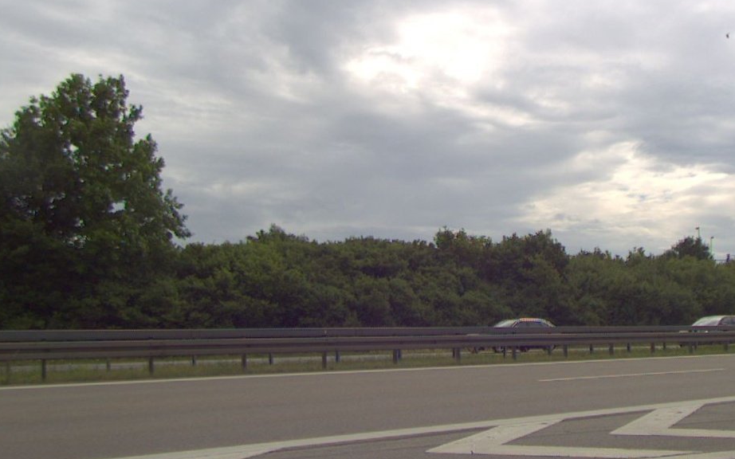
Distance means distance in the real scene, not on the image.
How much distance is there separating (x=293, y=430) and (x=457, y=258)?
41.1m

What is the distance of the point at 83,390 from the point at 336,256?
1249 inches

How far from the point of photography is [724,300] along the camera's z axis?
58.2m

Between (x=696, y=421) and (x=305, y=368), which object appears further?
(x=305, y=368)

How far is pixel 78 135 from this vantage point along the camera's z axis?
36.1m

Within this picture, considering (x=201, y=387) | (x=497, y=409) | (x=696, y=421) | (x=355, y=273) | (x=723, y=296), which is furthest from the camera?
(x=723, y=296)

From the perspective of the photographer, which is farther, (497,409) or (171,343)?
(171,343)

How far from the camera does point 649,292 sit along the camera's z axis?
52389mm

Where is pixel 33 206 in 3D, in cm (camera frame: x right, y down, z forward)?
(-1398, -86, 3456)

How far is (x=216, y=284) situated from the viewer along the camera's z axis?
3761 cm

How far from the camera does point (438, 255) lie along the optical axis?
161ft

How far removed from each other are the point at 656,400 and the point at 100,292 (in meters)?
28.2

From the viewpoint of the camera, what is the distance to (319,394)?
11.6 m

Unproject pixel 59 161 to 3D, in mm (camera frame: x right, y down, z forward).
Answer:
(-12551, -2622, 33657)

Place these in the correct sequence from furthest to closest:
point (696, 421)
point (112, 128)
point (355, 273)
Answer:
1. point (355, 273)
2. point (112, 128)
3. point (696, 421)

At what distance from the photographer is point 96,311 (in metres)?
33.9

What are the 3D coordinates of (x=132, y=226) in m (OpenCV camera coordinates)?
(-10.21, -0.05, 35.41)

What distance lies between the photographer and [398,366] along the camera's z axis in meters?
17.1

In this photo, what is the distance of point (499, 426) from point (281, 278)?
3001 centimetres

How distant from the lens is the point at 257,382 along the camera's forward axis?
44.0ft

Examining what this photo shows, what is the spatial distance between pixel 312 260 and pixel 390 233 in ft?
38.3

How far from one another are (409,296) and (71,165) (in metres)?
17.2

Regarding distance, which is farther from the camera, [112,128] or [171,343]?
[112,128]
